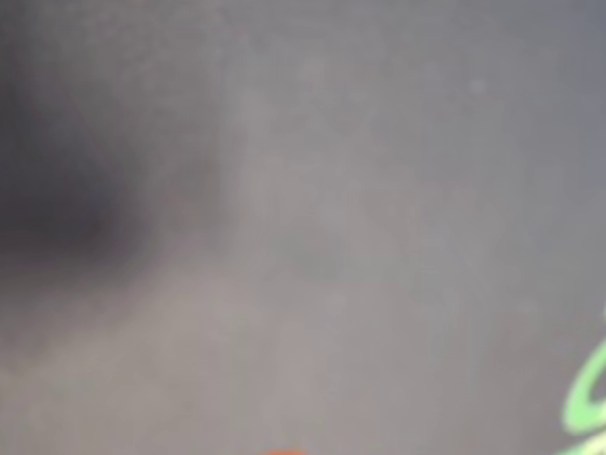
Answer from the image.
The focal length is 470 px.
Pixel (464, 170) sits 18 centimetres from the camera.
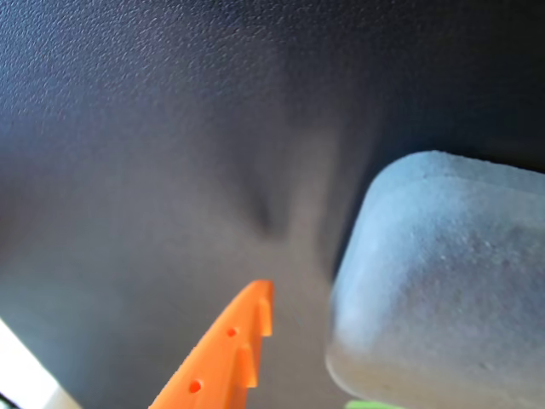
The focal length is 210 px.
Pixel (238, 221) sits 13 centimetres from the camera.
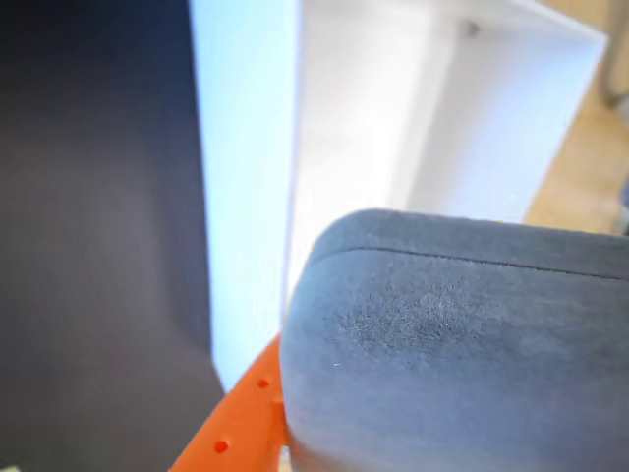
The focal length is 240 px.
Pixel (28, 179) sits 14 centimetres from the camera.
